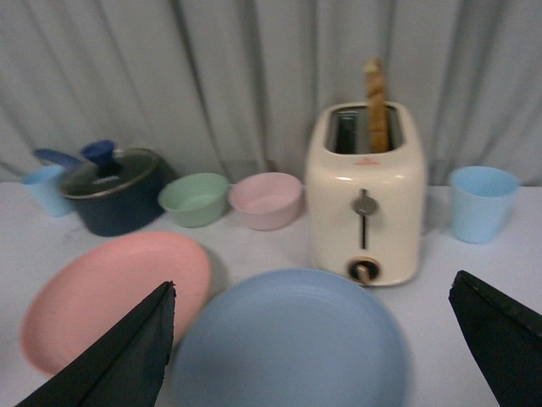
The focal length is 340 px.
the pink plate near <118, 283> range from camera (centimetres): 47
the blue plate near <293, 338>/pixel <305, 228> farther from lens: pixel <305, 228>
pixel <340, 370> depth (from camera) (centimetres): 33
point-to-point distance the blue plate near <293, 338>–the pink plate near <118, 283> (centimetres): 27
nearer of pixel <190, 148> and pixel <517, 282>: pixel <517, 282>
pixel <326, 243> depth value (centimetres): 39
